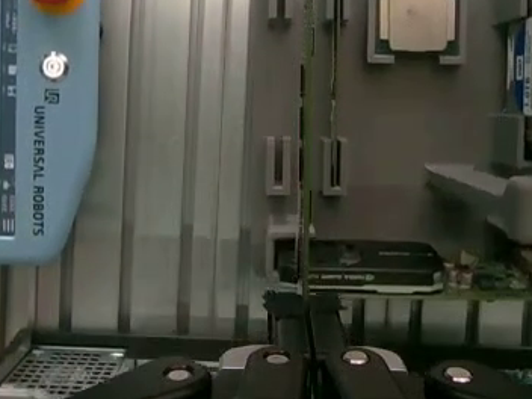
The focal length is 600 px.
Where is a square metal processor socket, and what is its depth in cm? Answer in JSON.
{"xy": [419, 11], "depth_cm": 38.3}
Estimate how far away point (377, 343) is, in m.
0.408
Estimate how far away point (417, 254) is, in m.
0.349
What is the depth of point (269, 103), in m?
0.395
